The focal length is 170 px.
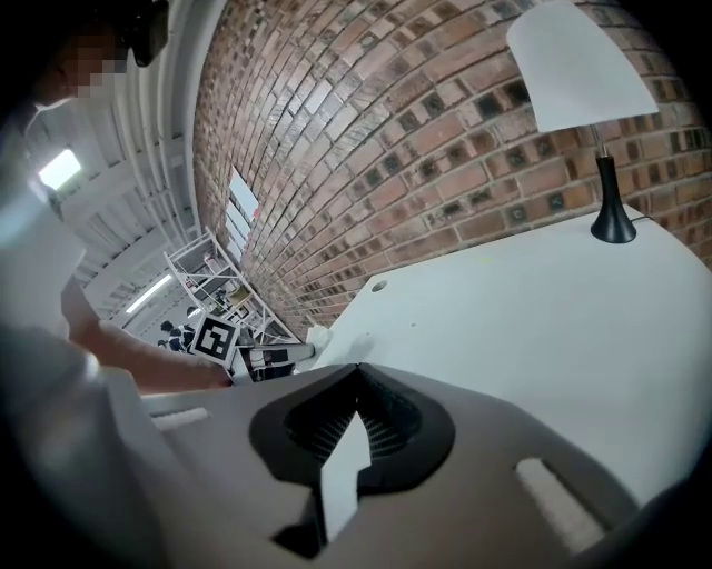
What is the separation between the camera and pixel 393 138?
13.07 inches

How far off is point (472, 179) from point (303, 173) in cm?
54.0

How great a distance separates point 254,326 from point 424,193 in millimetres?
2341

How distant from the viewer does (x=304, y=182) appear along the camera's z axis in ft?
1.824

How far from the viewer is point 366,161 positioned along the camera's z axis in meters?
0.404

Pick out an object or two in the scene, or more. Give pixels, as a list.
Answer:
- lamp (590, 79)

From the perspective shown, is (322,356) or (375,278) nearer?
(322,356)

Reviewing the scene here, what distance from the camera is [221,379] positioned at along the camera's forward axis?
189mm

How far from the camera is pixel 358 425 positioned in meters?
0.190

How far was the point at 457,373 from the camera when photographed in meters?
0.176

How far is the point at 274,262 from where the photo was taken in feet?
3.640

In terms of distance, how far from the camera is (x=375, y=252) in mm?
591

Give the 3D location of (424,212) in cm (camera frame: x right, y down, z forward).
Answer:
(17.8, -18.8, 41.3)

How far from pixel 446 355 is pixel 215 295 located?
8.144 feet

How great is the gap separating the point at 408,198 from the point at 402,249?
163mm

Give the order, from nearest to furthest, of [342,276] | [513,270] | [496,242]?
[513,270], [496,242], [342,276]

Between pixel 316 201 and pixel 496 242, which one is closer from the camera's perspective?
pixel 496 242

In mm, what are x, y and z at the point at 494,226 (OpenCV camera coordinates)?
(332, -139, 331)
